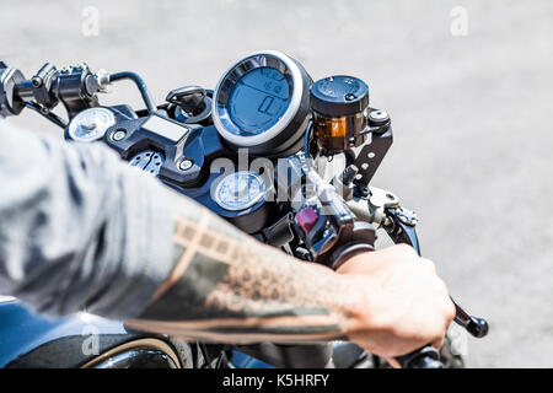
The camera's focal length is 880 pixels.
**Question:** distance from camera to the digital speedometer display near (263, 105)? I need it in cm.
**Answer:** ~92.4 centimetres

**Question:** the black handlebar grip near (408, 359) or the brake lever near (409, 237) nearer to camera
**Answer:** the black handlebar grip

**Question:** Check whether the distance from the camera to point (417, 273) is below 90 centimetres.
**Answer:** yes

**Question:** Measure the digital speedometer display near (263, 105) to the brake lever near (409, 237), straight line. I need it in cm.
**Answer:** ~20.8 centimetres

